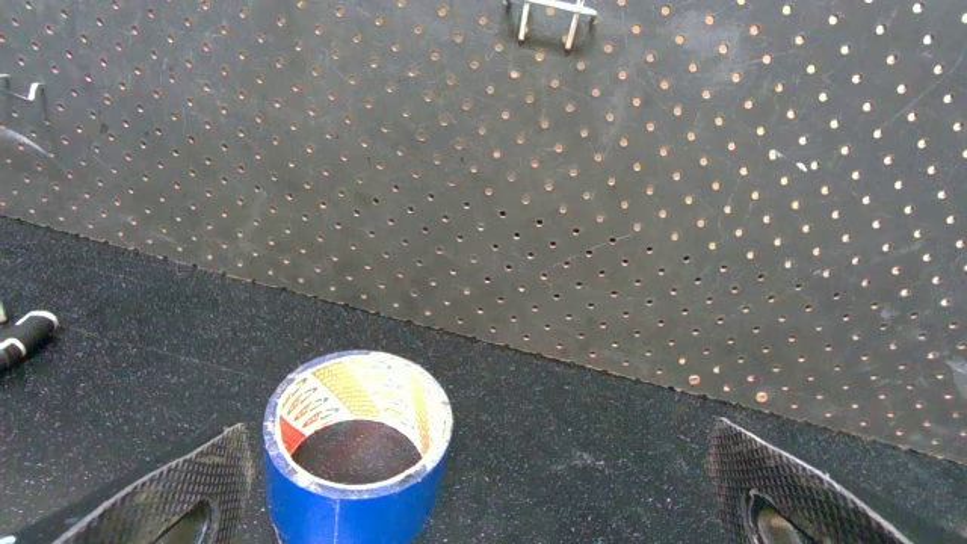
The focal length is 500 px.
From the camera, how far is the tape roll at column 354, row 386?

Approximately 0.274m.

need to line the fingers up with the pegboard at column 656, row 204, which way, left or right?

Right.

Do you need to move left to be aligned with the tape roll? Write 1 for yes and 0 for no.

1

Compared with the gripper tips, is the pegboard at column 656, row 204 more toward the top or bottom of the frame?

Top.

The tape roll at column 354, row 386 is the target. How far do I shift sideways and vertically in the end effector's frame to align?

Left by 0.073m / down by 0.109m.

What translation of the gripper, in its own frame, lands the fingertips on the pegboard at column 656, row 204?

Right by 0.109m / down by 0.036m / forward by 0.231m.

